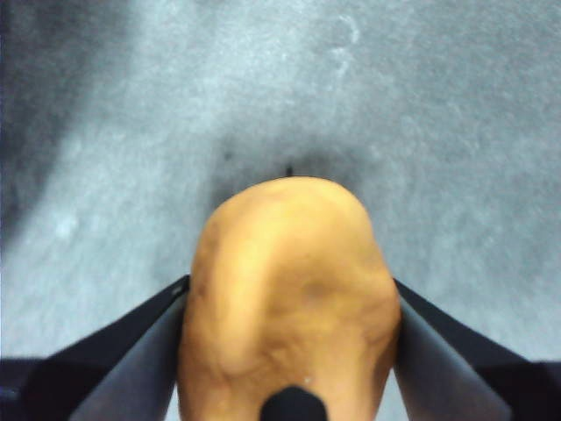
What's the distance to the spot at (75, 153) from the camera position? Round it. Spell it out. Answer: fifteen centimetres
From this vantage point, how far off is the spot at (502, 274)? Round it. Spell it out. Answer: fifteen centimetres
Straight-line distance, the spot at (110, 164) to the spot at (521, 70)? Round it. Spell it out. Answer: sixteen centimetres
